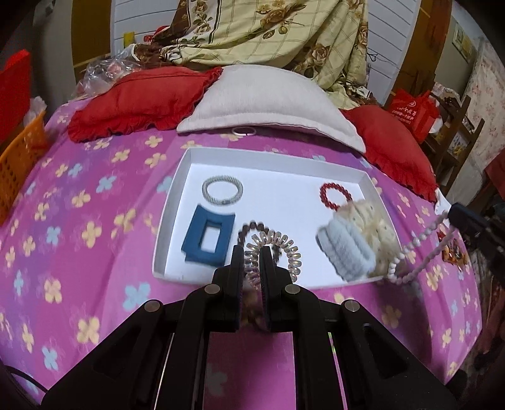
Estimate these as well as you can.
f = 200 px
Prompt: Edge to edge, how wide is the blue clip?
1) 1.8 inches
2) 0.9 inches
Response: 1

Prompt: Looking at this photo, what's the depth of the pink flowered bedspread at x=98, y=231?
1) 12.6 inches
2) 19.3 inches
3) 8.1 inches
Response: 3

